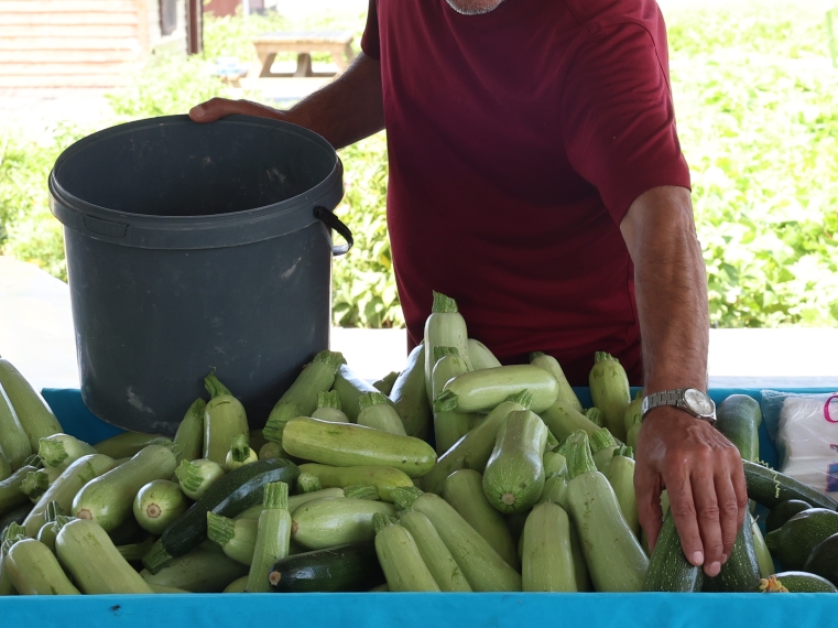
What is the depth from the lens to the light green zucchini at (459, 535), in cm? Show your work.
Opposite edges: (419, 493), (517, 590)
Actual span across the view ≈ 17.7 cm
Apparent span = √((517 − 419)² + (590 − 493)²) = 138 px
Focal length ≈ 1570 px
Distance = focal length × actual span ÷ apparent span = 1570 × 17.7 ÷ 138 = 201.4 cm
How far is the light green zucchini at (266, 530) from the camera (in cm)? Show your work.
Opposite edges: (283, 482), (264, 592)
Actual span across the view ≈ 14.1 cm
Apparent span = √((283 − 264)² + (592 − 482)²) = 112 px
Distance = focal length × actual span ÷ apparent span = 1570 × 14.1 ÷ 112 = 197.7 cm
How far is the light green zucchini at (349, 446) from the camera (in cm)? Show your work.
Opposite edges: (281, 434), (435, 459)
Actual span across the view ≈ 22.1 cm
Apparent span = √((435 − 281)² + (459 − 434)²) = 156 px
Distance = focal length × actual span ÷ apparent span = 1570 × 22.1 ÷ 156 = 222.4 cm
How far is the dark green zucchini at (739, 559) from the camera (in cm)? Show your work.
Opposite edges: (743, 517), (743, 592)
Actual span across the view ≈ 9.3 cm
Apparent span = 592 − 517 = 75 px
Distance = focal length × actual span ÷ apparent span = 1570 × 9.3 ÷ 75 = 194.7 cm
